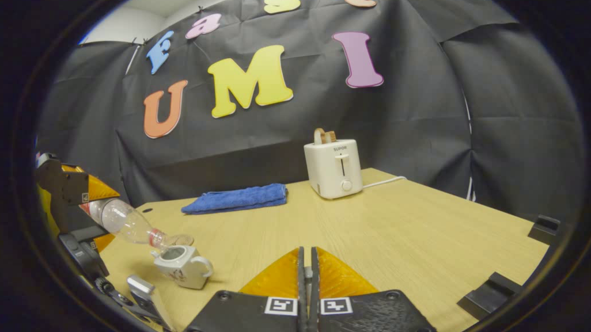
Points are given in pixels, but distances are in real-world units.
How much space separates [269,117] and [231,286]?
0.706 metres

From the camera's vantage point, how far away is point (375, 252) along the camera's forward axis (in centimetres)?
23.9

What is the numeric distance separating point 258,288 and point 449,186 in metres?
0.970

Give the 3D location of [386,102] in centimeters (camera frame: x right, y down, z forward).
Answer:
(37.5, -31.0, 69.2)

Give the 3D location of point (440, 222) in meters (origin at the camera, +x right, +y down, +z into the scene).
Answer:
(0.273, 0.115, 0.266)

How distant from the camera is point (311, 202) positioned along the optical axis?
529 mm

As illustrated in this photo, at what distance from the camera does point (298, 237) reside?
0.340 m

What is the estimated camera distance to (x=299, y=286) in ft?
0.268

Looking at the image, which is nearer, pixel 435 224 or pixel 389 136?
pixel 435 224

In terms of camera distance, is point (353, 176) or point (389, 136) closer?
point (353, 176)

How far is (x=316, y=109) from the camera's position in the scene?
736 mm

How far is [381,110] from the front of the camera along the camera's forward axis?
70.3cm

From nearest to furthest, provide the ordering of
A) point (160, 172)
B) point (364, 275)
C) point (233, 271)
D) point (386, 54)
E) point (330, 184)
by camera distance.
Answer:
point (364, 275) → point (233, 271) → point (330, 184) → point (386, 54) → point (160, 172)

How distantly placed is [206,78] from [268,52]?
337mm

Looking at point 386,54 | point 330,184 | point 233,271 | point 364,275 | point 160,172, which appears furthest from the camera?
point 160,172

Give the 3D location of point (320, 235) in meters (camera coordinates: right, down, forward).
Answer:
(0.047, 0.147, 0.334)

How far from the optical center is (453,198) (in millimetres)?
348

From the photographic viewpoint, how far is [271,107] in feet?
2.503

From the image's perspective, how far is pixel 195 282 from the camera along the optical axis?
179mm

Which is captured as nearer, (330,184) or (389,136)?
(330,184)

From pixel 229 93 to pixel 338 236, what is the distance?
2.615 ft

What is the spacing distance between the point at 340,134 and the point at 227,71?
2.050ft

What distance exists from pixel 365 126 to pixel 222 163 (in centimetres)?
64.0
